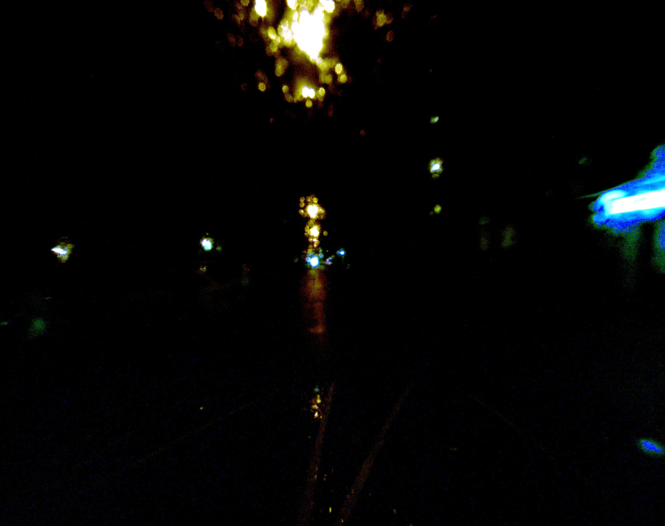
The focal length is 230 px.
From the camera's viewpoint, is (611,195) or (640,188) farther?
(611,195)

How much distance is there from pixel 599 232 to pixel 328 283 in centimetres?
1305

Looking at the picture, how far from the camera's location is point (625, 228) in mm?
5977

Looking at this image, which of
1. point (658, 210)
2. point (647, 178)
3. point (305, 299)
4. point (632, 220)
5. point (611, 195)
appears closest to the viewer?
point (647, 178)

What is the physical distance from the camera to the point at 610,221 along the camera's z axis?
622 cm

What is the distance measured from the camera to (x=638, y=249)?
6099 millimetres

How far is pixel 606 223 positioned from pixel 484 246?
5.39 m

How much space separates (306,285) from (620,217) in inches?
548

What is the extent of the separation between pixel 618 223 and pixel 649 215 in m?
1.01

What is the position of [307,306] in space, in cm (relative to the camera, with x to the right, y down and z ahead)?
(-98, 153, 887)

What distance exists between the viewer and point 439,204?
50.1ft

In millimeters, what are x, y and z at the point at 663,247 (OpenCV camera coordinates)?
(8263, -453, 5859)

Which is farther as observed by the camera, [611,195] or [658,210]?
[611,195]

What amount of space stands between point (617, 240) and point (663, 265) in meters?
1.80

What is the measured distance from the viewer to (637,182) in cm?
486

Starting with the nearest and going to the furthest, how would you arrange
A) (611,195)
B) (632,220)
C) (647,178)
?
(647,178)
(611,195)
(632,220)

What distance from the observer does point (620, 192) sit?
17.2 ft

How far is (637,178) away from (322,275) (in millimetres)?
21785

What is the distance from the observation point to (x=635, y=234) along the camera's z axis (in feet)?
19.9

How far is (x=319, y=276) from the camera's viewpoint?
23.3 meters

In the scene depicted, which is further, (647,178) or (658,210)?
(658,210)

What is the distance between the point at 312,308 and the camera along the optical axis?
27.2 ft

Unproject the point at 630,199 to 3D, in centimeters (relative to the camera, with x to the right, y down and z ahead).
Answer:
(737, -164, 580)
